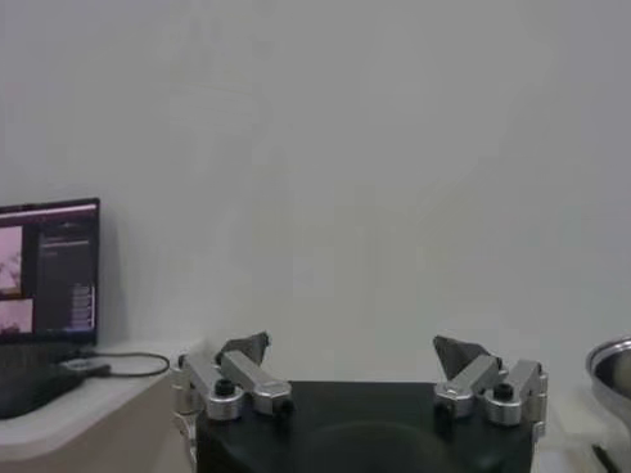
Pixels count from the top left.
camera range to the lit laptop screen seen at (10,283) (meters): 0.76
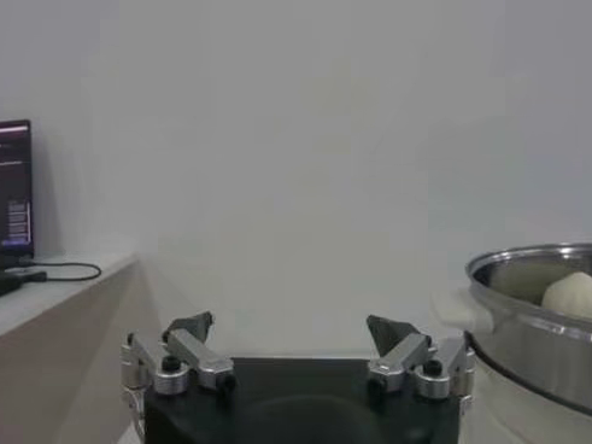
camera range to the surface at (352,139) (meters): 0.69
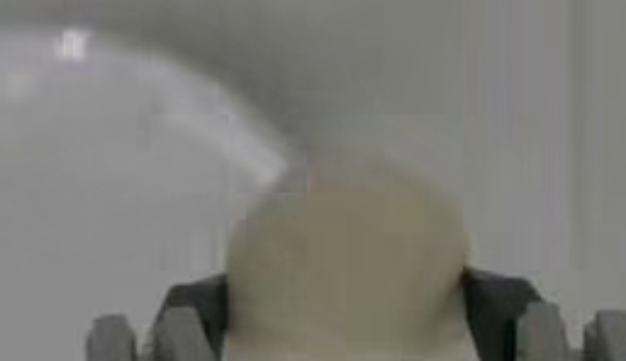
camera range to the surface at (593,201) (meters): 0.54
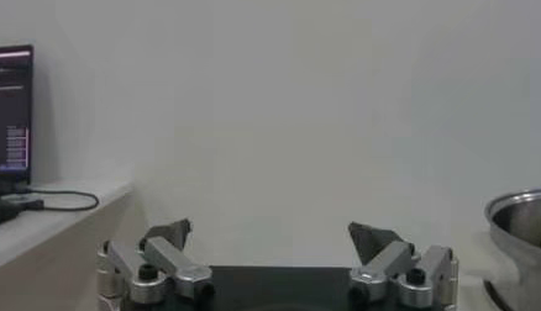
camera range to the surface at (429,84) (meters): 0.66
